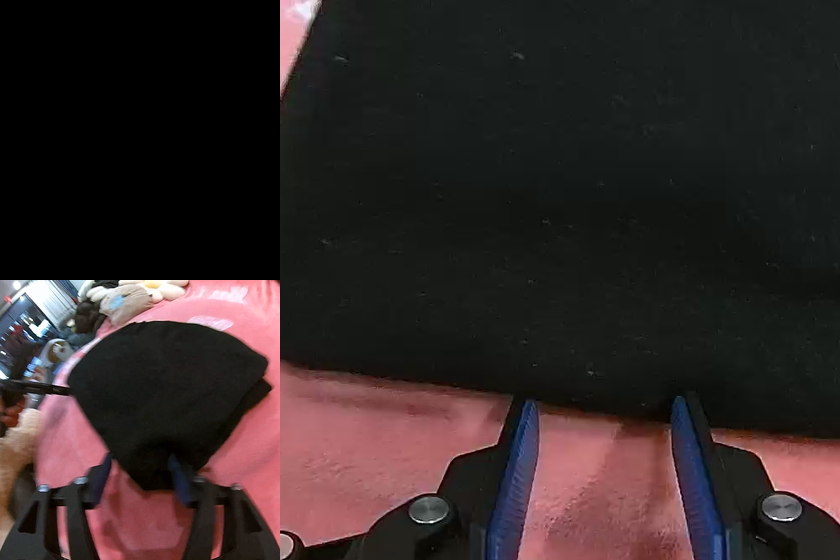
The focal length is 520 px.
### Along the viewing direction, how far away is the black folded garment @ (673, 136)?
13.2cm

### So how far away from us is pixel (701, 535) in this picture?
8.0cm

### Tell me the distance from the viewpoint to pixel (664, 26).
14.3cm

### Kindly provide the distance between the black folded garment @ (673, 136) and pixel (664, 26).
4.0cm

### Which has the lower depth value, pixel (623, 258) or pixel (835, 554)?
Pixel (835, 554)

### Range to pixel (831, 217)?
13.5cm

